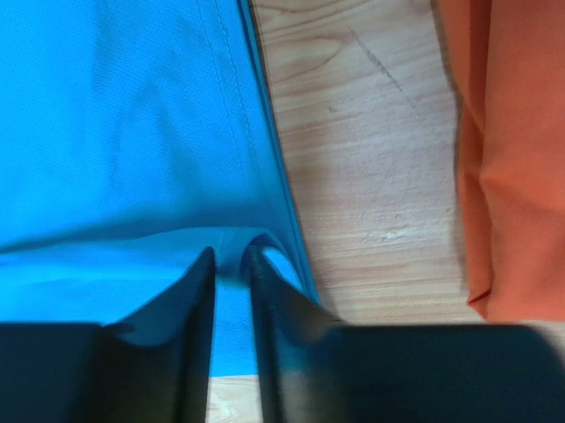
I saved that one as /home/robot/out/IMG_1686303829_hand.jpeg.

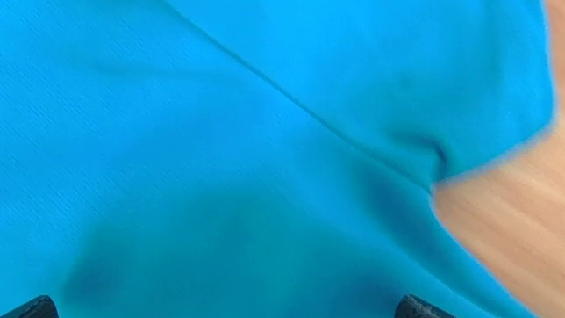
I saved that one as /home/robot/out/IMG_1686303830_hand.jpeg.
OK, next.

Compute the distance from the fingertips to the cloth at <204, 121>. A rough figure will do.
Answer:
5 centimetres
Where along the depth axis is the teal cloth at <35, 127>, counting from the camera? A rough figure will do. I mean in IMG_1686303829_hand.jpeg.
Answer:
19 centimetres
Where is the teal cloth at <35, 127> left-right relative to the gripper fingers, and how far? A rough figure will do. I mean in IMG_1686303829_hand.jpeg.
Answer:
Left by 10 centimetres
